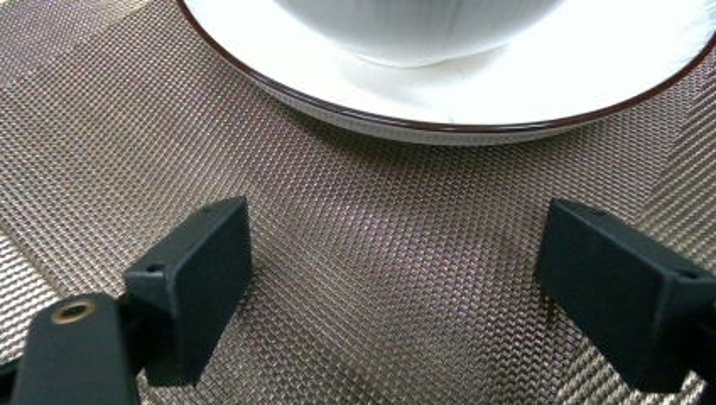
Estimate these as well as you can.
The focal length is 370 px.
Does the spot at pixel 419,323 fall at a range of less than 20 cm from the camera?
yes
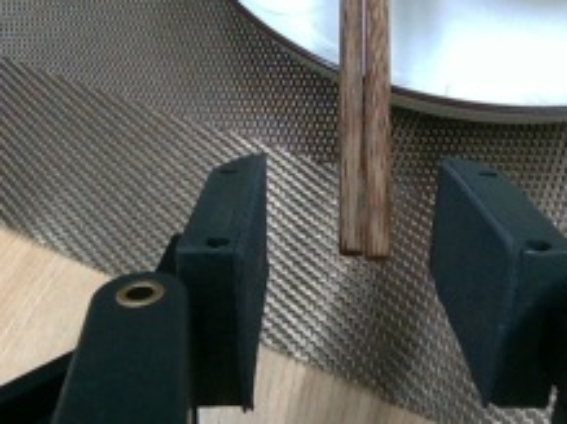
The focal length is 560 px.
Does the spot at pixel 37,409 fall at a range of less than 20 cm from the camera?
yes
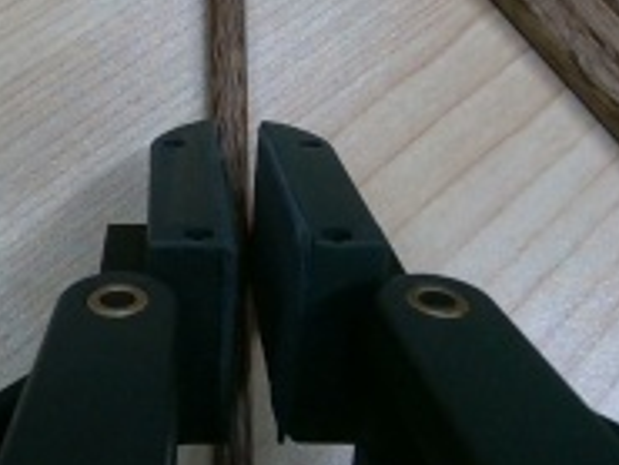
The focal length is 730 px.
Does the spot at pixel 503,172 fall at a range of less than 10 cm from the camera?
no
